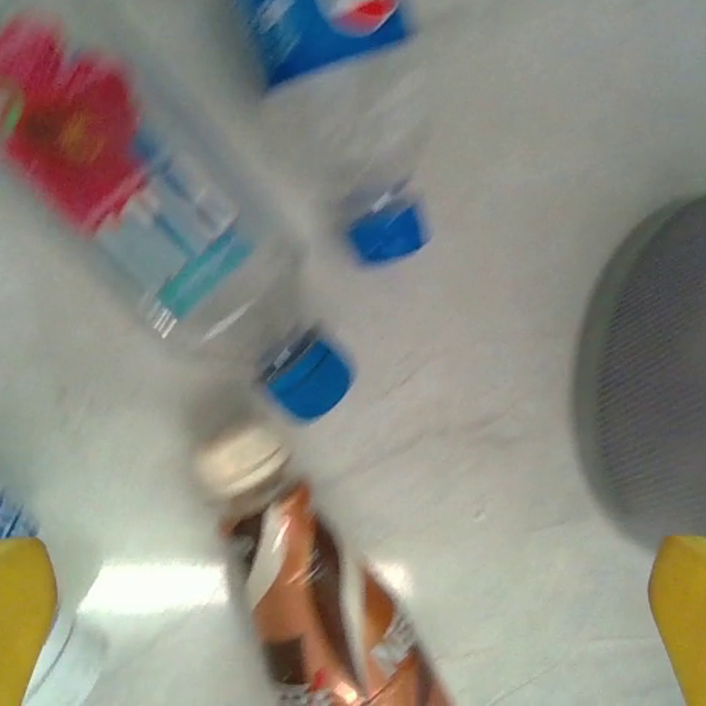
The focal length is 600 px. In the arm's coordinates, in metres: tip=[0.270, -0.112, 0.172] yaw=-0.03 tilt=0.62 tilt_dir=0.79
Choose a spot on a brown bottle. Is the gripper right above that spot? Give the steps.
Brown bottle: at (325, 600)
Where the gripper would land: (178, 430)
Gap right in the picture ≈ 0.041 m
Gap up in the picture ≈ -0.055 m
Picture right, in the arm's axes = (cos(yaw), sin(yaw)) = (cos(-0.03), sin(-0.03)) = (1.000, -0.030)
Picture up, in the arm's axes = (-sin(yaw), cos(yaw)) = (0.030, 1.000)
Move = gap right × picture right + gap up × picture up = 0.041 × (1.000, -0.030) + (-0.055) × (0.030, 1.000) = (0.039, -0.056) m
Target = tip + move = (0.270, -0.112) + (0.039, -0.056) = (0.309, -0.168) m
Distance to move = √(0.039² + (-0.056)²) = 0.068 m
Lined up (within 0.02 m)? 0.068 ≥ 0.02, so no
